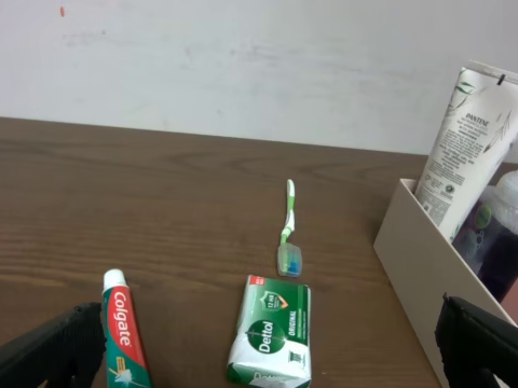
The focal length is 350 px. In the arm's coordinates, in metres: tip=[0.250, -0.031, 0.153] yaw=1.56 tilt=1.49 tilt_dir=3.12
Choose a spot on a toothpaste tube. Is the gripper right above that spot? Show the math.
Toothpaste tube: pixel (125, 357)
Where the gripper would land: below the image
Offset right in the image ≈ -0.069 m
Offset up in the image ≈ 0.080 m
Image right, in the arm's axes = (cos(yaw), sin(yaw)) = (cos(1.56), sin(1.56)) = (0.011, 1.000)
Image up, in the arm's axes = (-sin(yaw), cos(yaw)) = (-1.000, 0.011)
Move = offset right · image right + offset up · image up = -0.069 · (0.011, 1.000) + 0.080 · (-1.000, 0.011) = (-0.081, -0.068) m
New position = tip + move = (0.250, -0.031) + (-0.081, -0.068) = (0.169, -0.099) m
Length of the move = √((-0.081)² + (-0.068)²) = 0.106 m
Lined up (within 0.02 m)? 0.106 ≥ 0.02, so no
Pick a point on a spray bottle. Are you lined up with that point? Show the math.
Spray bottle: pixel (504, 233)
Where the gripper would land: below the image
Offset right in the image ≈ 0.220 m
Offset up in the image ≈ 0.174 m
Image right, in the arm's axes = (cos(yaw), sin(yaw)) = (cos(1.56), sin(1.56)) = (0.011, 1.000)
Image up, in the arm's axes = (-sin(yaw), cos(yaw)) = (-1.000, 0.011)
Move = offset right · image right + offset up · image up = 0.220 · (0.011, 1.000) + 0.174 · (-1.000, 0.011) = (-0.172, 0.222) m
New position = tip + move = (0.250, -0.031) + (-0.172, 0.222) = (0.078, 0.191) m
Length of the move = √((-0.172)² + 0.222²) = 0.281 m
Lined up (within 0.02 m)? 0.281 ≥ 0.02, so no
